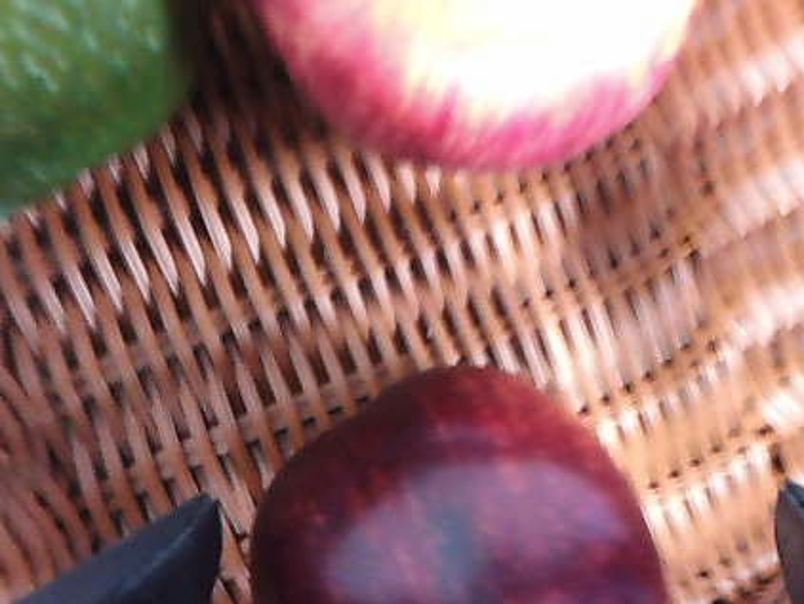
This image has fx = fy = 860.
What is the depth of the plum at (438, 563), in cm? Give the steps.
Actual span: about 5.7 cm
Edge pixels: (250, 563), (662, 563)
Apparent span = 662 - 250 = 412 px
Distance from the camera = focal length * actual span / apparent span = 860 * 5.7 / 412 = 11.9 cm
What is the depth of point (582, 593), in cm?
11.3
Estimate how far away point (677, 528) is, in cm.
18.0
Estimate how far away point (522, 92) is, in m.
0.113
